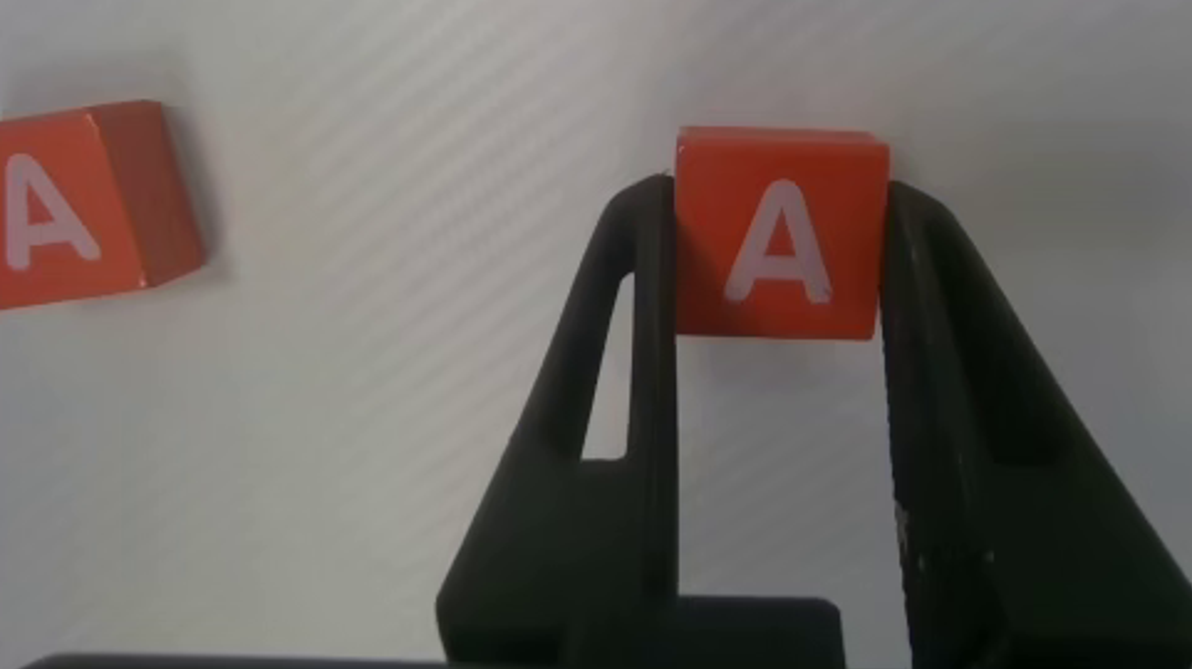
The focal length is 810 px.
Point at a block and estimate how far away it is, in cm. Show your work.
Location: (779, 194)
Edges: (776, 338), (783, 130)
Size in pixels = sqrt((783 - 776)**2 + (338 - 130)**2) = 208 px
Physical size ~ 3.0 cm
Depth = focal length * physical size / size in pixels = 810 * 3.0 / 208 = 11.7 cm
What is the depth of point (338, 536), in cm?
14.9
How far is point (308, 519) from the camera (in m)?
0.15
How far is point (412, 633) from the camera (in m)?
0.15
